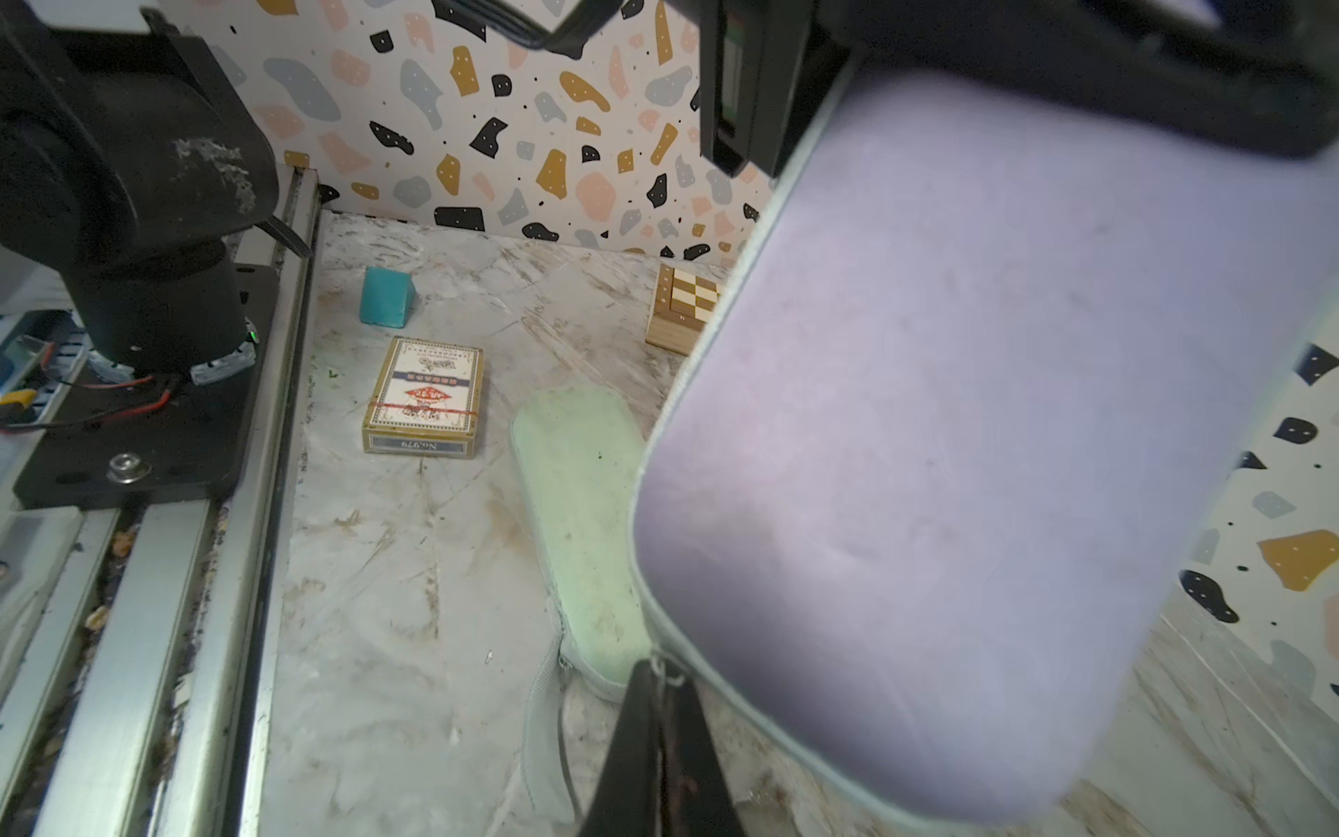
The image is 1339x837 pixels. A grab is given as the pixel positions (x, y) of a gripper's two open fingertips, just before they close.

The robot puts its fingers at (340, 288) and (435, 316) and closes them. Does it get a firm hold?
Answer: Yes

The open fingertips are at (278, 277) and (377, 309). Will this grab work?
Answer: No

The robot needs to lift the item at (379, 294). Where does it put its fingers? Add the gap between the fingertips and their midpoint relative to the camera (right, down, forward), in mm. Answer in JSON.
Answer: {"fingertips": [[349, 296], [425, 309]], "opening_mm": 53, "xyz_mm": [-213, -82, 369]}

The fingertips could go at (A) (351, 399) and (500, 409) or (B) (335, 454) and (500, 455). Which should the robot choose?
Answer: A

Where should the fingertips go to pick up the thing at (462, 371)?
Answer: [[359, 394], [496, 409]]

